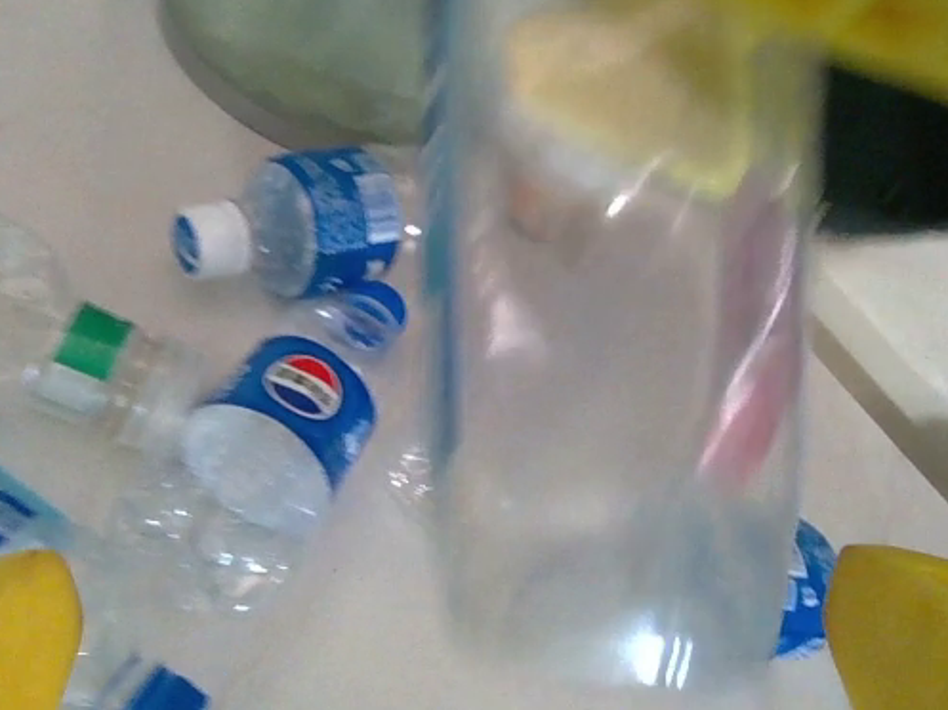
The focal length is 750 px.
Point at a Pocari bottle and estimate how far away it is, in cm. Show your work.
Position in the image: (311, 228)
Endpoints: (178, 259), (398, 197)
Apparent span = √((398 - 178)² + (259 - 197)²) = 229 px
True span ≈ 9.7 cm
Depth = focal length · true span / apparent span = 750 · 9.7 / 229 = 31.8 cm
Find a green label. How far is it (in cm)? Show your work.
Position in the image: (90, 346)
Endpoints: (80, 371), (106, 314)
Apparent span = √((106 - 80)² + (371 - 314)²) = 63 px
True span ≈ 2.2 cm
Depth = focal length · true span / apparent span = 750 · 2.2 / 63 = 26.2 cm
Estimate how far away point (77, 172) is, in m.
0.336
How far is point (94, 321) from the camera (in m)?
0.254
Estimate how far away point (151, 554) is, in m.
0.222
